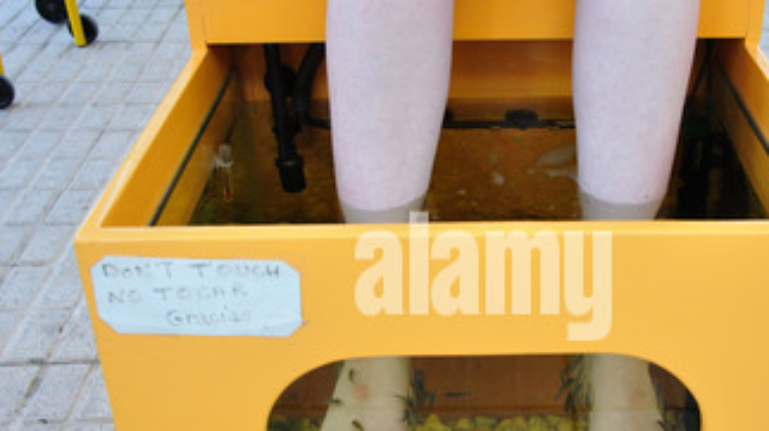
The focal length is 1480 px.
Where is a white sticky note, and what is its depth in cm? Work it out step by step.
Position in the image: (198, 296)
Edge pixels: (94, 291), (298, 301)
Apparent span = sqrt((298 - 94)^2 + (301 - 291)^2) = 204 px
Actual span: about 14.5 cm
Depth = focal length * actual span / apparent span = 1480 * 14.5 / 204 = 105.2 cm
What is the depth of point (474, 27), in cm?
132.4
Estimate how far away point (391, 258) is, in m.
1.04
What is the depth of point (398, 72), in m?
1.18
